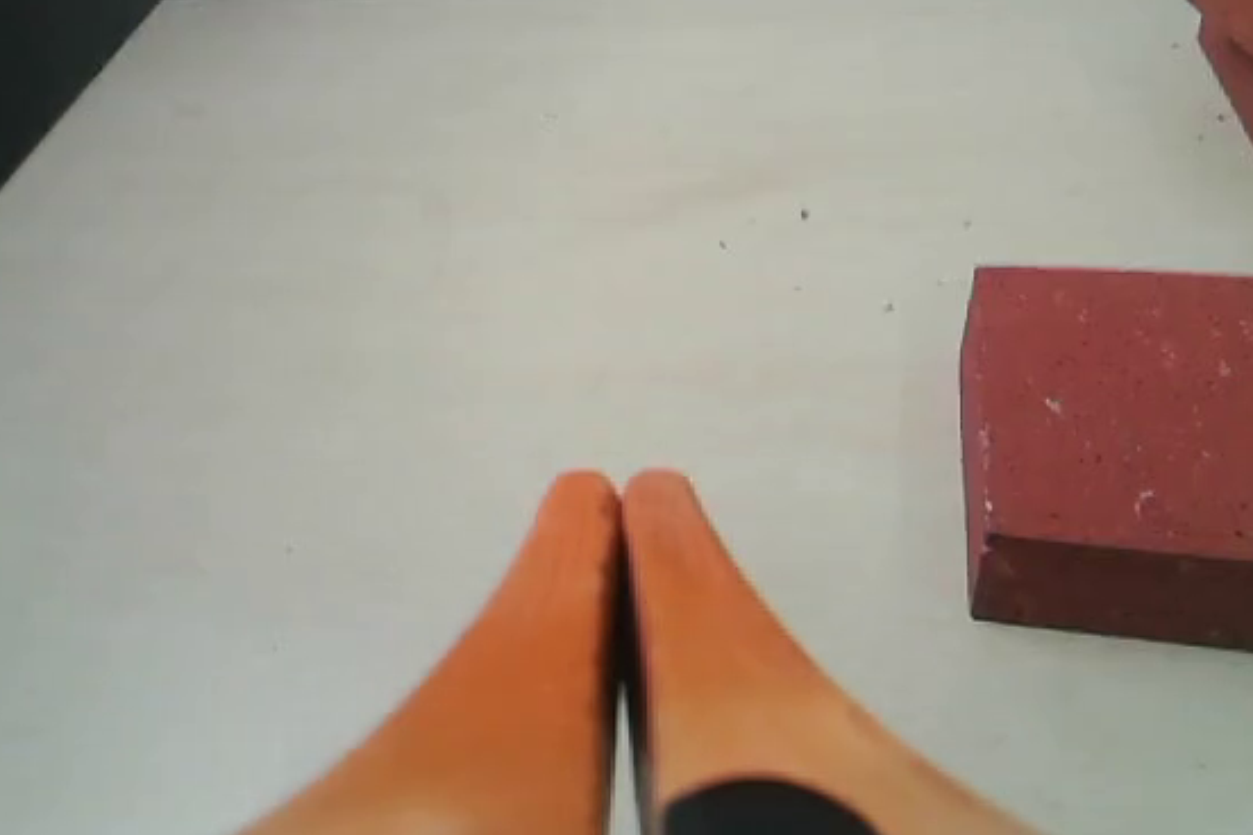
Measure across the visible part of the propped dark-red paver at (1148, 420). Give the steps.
Actual span ≈ 12.3 cm
Endpoints: (1148, 273), (1148, 636)
Apparent span = 636 - 273 = 363 px
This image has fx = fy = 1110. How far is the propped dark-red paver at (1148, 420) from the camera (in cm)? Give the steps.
Depth = focal length * actual span / apparent span = 1110 * 12.3 / 363 = 37.6 cm
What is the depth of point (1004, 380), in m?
0.365
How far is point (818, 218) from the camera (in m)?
0.509
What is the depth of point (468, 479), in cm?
41.8
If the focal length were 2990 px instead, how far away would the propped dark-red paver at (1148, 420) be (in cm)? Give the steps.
Depth = focal length * actual span / apparent span = 2990 * 12.3 / 363 = 101.3 cm
